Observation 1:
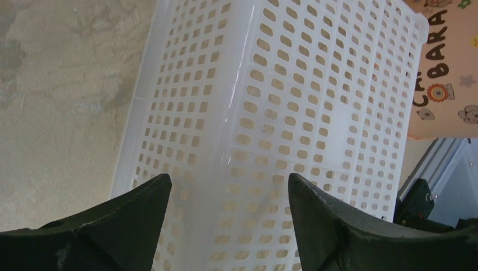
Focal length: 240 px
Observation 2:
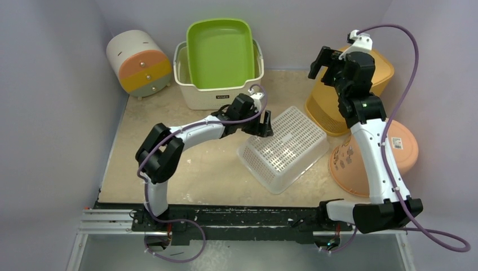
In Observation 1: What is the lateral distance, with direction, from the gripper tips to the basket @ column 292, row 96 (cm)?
right 3.9

